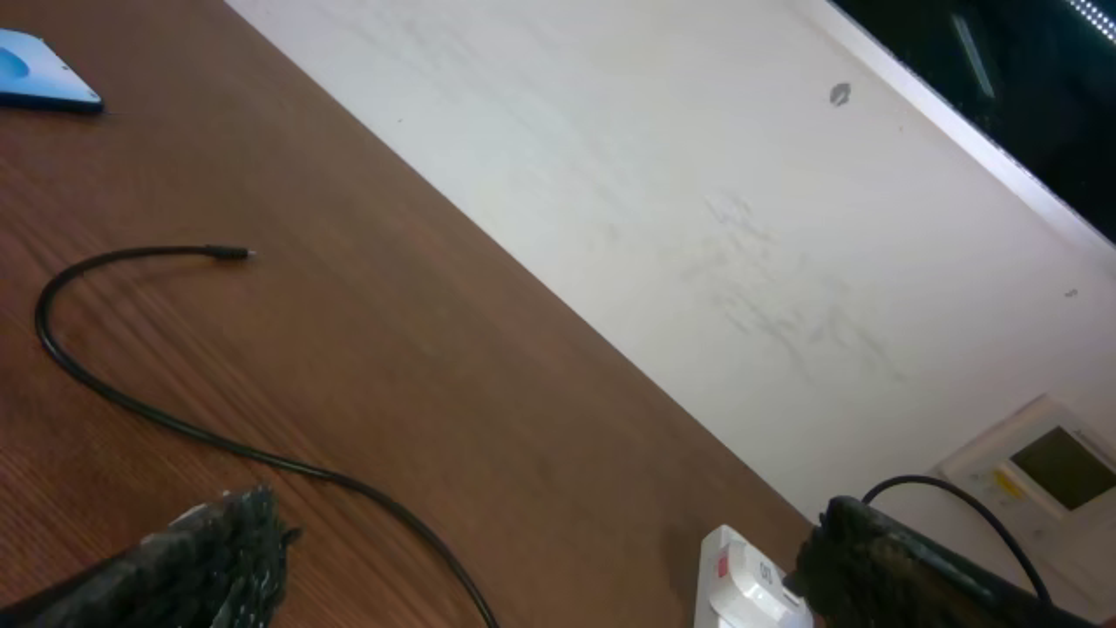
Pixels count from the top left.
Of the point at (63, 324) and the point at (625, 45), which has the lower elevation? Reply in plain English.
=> The point at (63, 324) is lower.
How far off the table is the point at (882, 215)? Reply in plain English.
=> It's 28.2 centimeters up.
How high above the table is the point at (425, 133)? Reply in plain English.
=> It's 4.5 centimeters up.
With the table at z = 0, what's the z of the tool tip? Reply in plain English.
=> I'd estimate 17.8 centimeters.
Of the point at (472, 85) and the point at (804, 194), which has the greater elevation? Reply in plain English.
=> It's the point at (804, 194).
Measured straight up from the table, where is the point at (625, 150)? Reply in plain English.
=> It's 17.3 centimeters up.
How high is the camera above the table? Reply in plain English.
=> The camera is at 24.0 centimeters.
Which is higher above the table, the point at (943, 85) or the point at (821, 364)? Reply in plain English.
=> It's the point at (943, 85).
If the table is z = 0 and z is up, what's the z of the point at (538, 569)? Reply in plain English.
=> It's 0.0 centimeters up.
